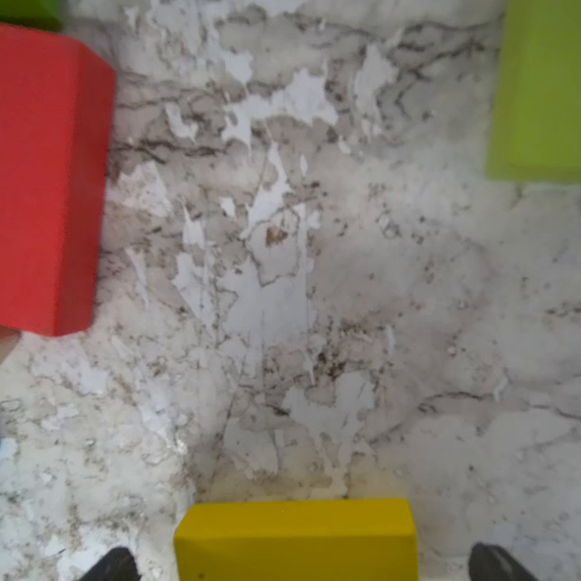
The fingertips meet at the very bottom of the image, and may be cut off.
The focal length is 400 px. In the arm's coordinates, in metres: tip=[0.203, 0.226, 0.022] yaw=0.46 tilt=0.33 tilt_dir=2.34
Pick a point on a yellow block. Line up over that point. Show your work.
Yellow block: at (299, 572)
Going straight down, the gripper lands at: (298, 567)
Offset right in the picture ≈ 0.000 m
Offset up in the picture ≈ -0.001 m
Picture right, in the arm's axes = (cos(yaw), sin(yaw)) = (cos(0.46), sin(0.46)) = (0.896, 0.444)
Picture up, in the arm's axes = (-sin(yaw), cos(yaw)) = (-0.444, 0.896)
Move = offset right × picture right + offset up × picture up = 0.000 × (0.896, 0.444) + (-0.001) × (-0.444, 0.896) = (0.000, -0.001) m
Target = tip + move = (0.203, 0.226) + (0.000, -0.001) = (0.203, 0.225) m
Distance to move = √(0.000² + (-0.001)²) = 0.001 m
Lined up to begin with (within 0.02 m)? 0.001 < 0.02, so yes
